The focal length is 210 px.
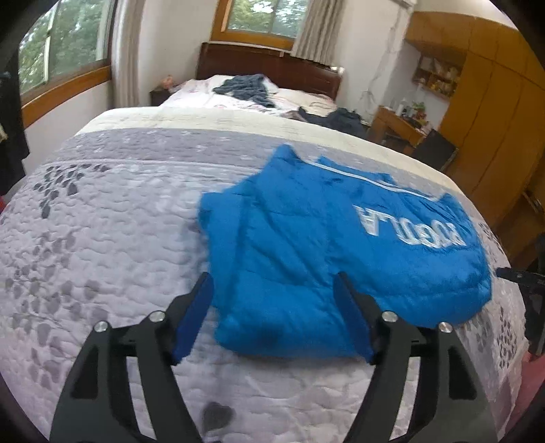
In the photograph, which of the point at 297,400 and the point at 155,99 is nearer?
the point at 297,400

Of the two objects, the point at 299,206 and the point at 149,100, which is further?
the point at 149,100

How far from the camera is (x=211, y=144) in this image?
14.92 inches

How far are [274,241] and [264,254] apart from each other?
14mm

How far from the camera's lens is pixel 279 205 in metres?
0.198

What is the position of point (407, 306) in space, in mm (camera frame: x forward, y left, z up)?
(155, -125, -76)

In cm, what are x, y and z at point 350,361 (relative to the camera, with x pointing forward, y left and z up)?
(16.4, -7.6, -13.6)

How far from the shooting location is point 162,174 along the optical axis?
0.286 meters

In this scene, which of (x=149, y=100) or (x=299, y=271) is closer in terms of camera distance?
(x=299, y=271)

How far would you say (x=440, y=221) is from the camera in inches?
10.52

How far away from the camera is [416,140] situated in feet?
5.708

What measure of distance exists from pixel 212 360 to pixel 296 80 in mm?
2711

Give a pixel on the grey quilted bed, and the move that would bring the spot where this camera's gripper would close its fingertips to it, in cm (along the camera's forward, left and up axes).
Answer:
[102,238], offset (5.7, 20.4, 1.7)

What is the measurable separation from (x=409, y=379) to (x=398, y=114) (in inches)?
112.59

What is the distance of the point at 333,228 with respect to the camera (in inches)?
7.64

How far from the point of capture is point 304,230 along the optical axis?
0.183 m

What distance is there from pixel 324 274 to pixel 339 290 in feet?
0.180

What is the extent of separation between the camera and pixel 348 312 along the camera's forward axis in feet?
0.298
